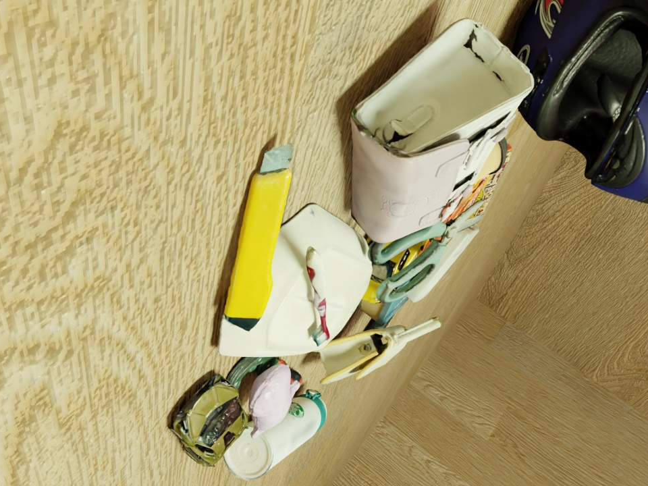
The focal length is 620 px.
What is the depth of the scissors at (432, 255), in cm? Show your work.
Opposite edges: (372, 260), (483, 215)
Actual size across the view ≈ 13.5 cm
Size in the image = √((483 - 372)² + (260 - 215)²) = 120 px
Distance from the camera = focal length · actual size / size in the image = 620 · 13.5 / 120 = 69.8 cm
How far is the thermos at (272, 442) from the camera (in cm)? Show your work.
Opposite edges: (229, 470), (322, 400)
Actual size across the view ≈ 16.4 cm
Size in the image = √((322 - 229)² + (470 - 400)²) = 116 px
Distance from the camera = focal length · actual size / size in the image = 620 · 16.4 / 116 = 87.7 cm
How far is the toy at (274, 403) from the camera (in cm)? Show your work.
Opposite edges: (287, 365), (252, 437)
Actual size across the view ≈ 9.1 cm
Size in the image = √((287 - 252)² + (437 - 365)²) = 80 px
Distance from the camera = focal length · actual size / size in the image = 620 · 9.1 / 80 = 70.5 cm
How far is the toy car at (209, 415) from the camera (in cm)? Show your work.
Opposite edges: (237, 390), (186, 452)
Actual size across the view ≈ 8.1 cm
Size in the image = √((237 - 186)² + (452 - 390)²) = 80 px
Distance from the camera = focal length · actual size / size in the image = 620 · 8.1 / 80 = 62.8 cm
